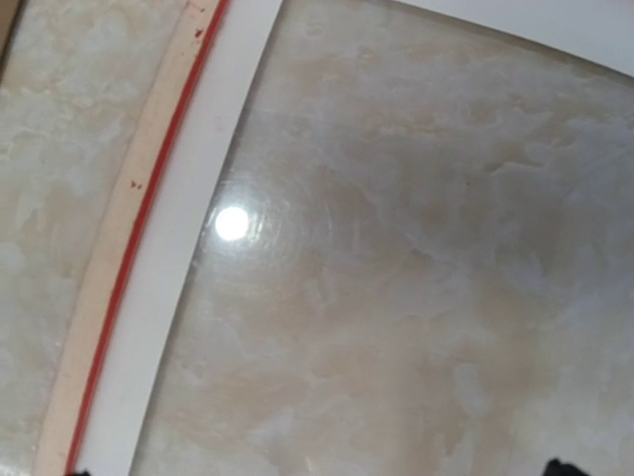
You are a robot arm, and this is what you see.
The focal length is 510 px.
Kindly provide the distance between the point at x=149, y=131 and the point at x=99, y=403. Measure in centimeters. Format: JSON -> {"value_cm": 12}
Kindly provide the distance between the point at x=66, y=139 and the point at x=541, y=454. Measure in centimeters. Format: JSON -> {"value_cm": 27}
Kindly provide the distance between the point at x=180, y=275 and the point at x=354, y=279. Measure in centimeters. Format: JSON -> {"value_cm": 8}
